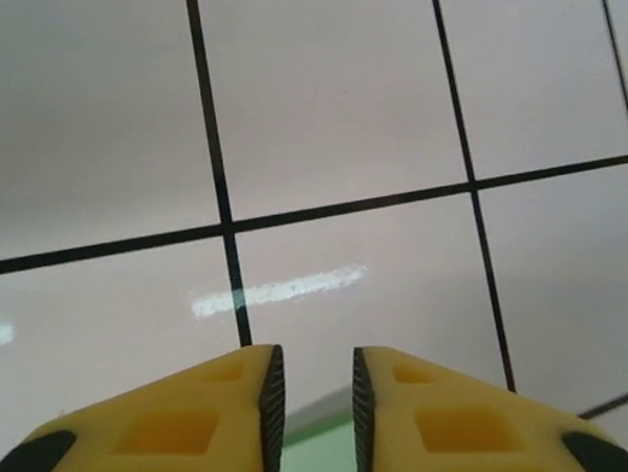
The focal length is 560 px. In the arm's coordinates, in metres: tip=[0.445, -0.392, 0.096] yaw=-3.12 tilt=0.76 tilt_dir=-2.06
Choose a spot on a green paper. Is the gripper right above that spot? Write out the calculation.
Green paper: pixel (321, 455)
Spot straight below the gripper: (197, 325)
Error right in the image ≈ 0.042 m
Error up in the image ≈ -0.043 m
Image right, in the arm's axes = (cos(yaw), sin(yaw)) = (cos(-3.12), sin(-3.12)) = (-1.000, -0.022)
Image up, in the arm's axes = (-sin(yaw), cos(yaw)) = (0.022, -1.000)
Move = error right * image right + error up * image up = 0.042 * (-1.000, -0.022) + (-0.043) * (0.022, -1.000) = (-0.043, 0.042) m
New position = tip + move = (0.445, -0.392) + (-0.043, 0.042) = (0.402, -0.350) m
Distance to move = sqrt((-0.043)^2 + 0.042^2) = 0.060 m
Lined up (within 0.02 m)? 0.060 >= 0.02, so no
